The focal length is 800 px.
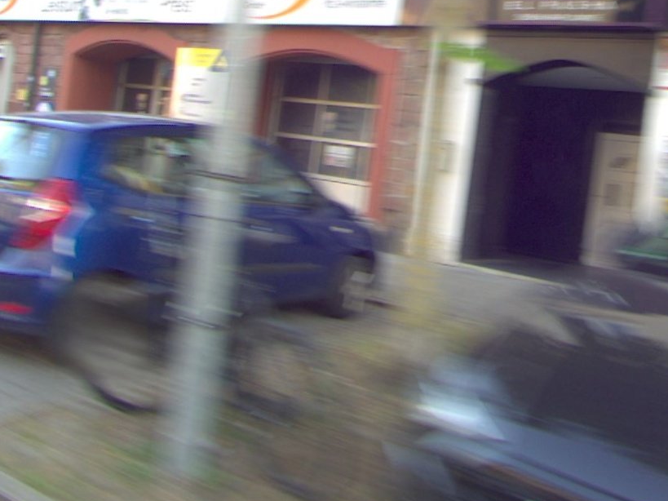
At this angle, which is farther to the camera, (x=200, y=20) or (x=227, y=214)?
(x=200, y=20)

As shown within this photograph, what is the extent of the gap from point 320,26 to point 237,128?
8.37m

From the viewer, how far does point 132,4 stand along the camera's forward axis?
1467cm

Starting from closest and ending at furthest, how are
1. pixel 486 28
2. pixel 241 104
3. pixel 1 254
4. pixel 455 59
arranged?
1. pixel 241 104
2. pixel 455 59
3. pixel 1 254
4. pixel 486 28

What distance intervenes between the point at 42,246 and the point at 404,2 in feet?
22.3

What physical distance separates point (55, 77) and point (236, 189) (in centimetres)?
1412

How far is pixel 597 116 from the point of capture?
11219 mm

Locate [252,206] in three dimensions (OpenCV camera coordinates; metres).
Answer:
(-0.57, -0.33, 6.20)

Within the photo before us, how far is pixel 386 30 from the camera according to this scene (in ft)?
36.2

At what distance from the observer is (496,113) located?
1037 centimetres

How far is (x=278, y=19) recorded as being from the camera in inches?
476

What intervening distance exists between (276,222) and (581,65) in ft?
15.0

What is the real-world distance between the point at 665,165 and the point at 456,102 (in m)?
4.39

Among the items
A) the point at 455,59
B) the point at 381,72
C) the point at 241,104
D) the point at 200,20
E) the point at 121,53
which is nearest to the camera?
the point at 241,104

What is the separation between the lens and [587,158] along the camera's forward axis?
1134 cm

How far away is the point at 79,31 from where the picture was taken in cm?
1614

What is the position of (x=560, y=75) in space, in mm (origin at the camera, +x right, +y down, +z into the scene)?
(2991, -2229, 10222)

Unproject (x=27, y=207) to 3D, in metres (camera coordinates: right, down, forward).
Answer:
(-1.76, -0.26, 5.24)

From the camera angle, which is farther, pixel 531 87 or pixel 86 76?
pixel 86 76

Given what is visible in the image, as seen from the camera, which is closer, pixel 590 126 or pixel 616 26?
pixel 616 26

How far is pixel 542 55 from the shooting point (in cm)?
931

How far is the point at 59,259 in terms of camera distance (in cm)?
519

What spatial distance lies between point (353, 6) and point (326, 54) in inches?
34.1
